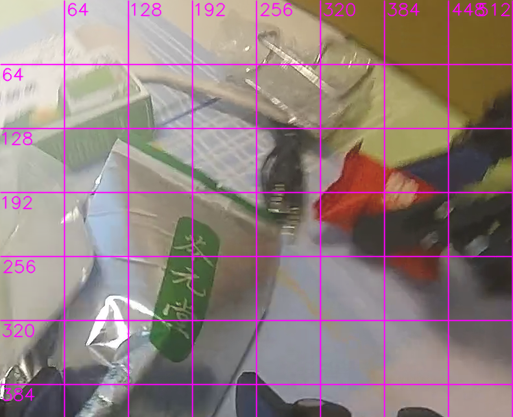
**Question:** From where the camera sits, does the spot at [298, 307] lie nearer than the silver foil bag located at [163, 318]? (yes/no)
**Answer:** No.

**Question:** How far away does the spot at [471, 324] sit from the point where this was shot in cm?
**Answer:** 20.4

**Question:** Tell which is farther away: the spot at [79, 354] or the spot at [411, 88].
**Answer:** spot at [411, 88]

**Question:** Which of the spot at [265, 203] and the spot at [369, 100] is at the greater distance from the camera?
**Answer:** spot at [369, 100]

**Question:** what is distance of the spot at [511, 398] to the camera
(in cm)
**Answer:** 18.2

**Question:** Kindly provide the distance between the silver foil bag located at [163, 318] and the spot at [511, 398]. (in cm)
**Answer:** 15.8

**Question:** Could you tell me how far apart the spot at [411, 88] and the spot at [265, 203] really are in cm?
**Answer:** 15.6

